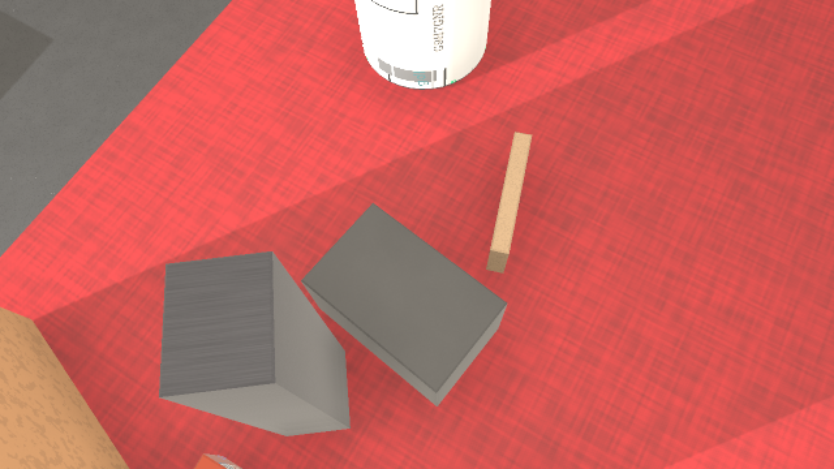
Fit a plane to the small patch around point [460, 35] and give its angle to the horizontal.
Around 90°
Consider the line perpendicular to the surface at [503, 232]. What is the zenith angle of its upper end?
Around 0°
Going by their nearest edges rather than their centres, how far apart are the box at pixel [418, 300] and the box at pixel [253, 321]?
Around 8 millimeters
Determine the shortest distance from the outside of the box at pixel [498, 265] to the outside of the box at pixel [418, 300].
Around 21 millimeters
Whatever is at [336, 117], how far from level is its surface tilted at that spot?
Around 0°
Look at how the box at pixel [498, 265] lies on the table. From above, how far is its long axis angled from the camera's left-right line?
Around 76°
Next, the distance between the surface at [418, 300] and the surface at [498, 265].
Around 59 millimeters
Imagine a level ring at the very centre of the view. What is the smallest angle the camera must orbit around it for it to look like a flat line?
Around 67°
